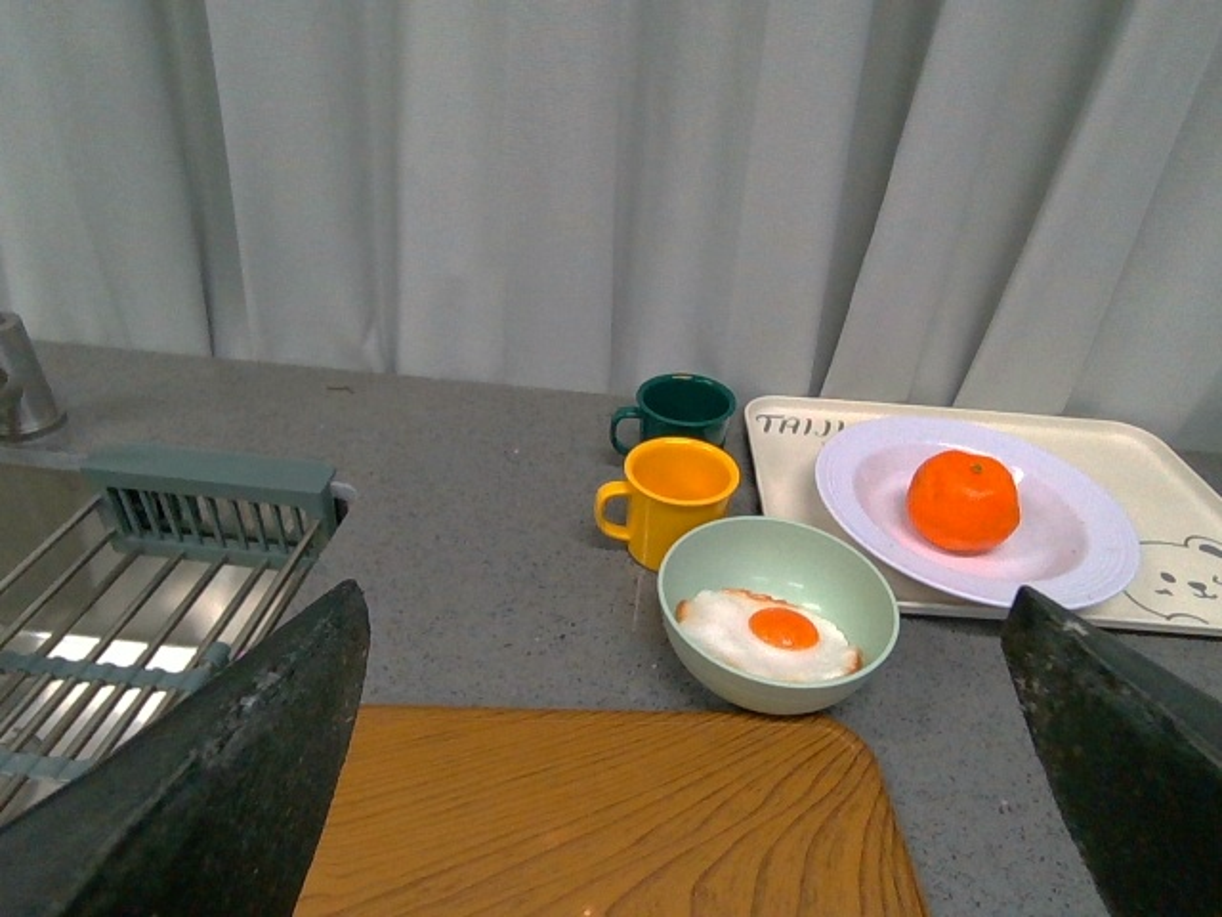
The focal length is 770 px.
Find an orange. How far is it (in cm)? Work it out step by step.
Location: (961, 491)
Opposite edges: (963, 451), (963, 553)
Size in pixels = 553 − 451 = 102 px
Actual size ≈ 7.2 cm
Distance from the camera = focal length × actual size ÷ size in pixels = 770 × 7.2 ÷ 102 = 54.4 cm
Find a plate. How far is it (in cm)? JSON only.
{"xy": [1072, 549], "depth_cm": 53.3}
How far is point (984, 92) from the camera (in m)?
0.548
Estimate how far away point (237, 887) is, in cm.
7.1
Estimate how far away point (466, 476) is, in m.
0.598
